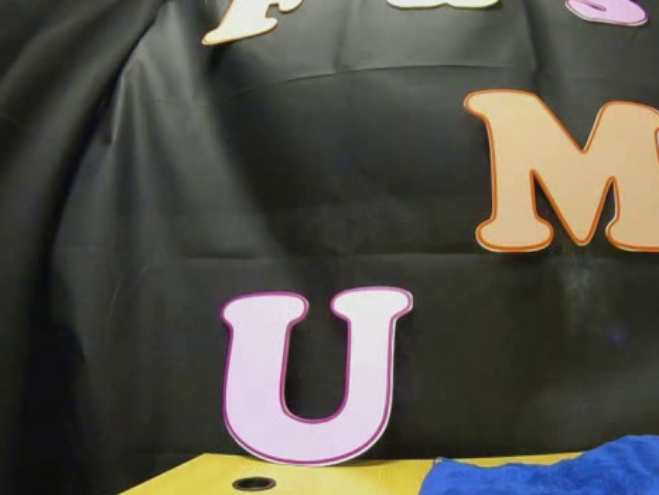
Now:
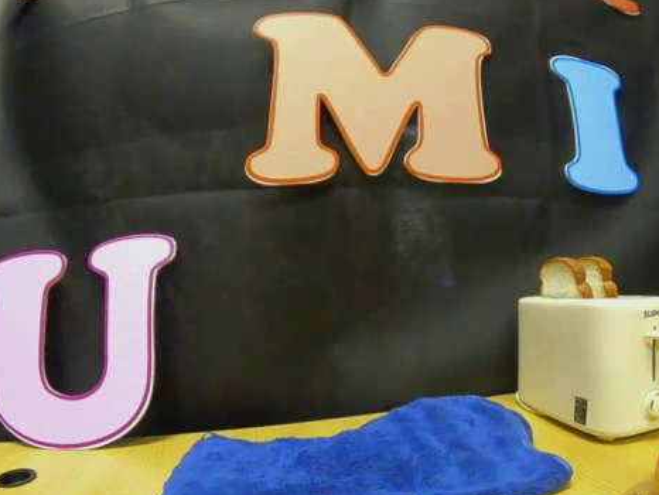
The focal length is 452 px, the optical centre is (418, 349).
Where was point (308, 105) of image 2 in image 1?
[524, 180]
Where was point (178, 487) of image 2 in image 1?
[438, 492]
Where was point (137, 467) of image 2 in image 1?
[369, 483]
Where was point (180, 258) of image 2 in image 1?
[415, 309]
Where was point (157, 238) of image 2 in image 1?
[395, 291]
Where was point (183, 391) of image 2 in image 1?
[406, 423]
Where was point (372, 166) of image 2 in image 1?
[580, 236]
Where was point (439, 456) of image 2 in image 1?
[645, 478]
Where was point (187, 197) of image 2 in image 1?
[421, 256]
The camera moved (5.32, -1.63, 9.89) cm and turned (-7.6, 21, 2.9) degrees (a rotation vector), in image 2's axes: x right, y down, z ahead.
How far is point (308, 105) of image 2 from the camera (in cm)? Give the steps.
Match in image 1: (524, 180)
Lens distortion: too large to triangulate
Depth by eye ≈ 47.7 cm
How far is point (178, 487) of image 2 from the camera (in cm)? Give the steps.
Match in image 1: (438, 492)
Lens distortion: too large to triangulate
Depth by eye ≈ 28.3 cm
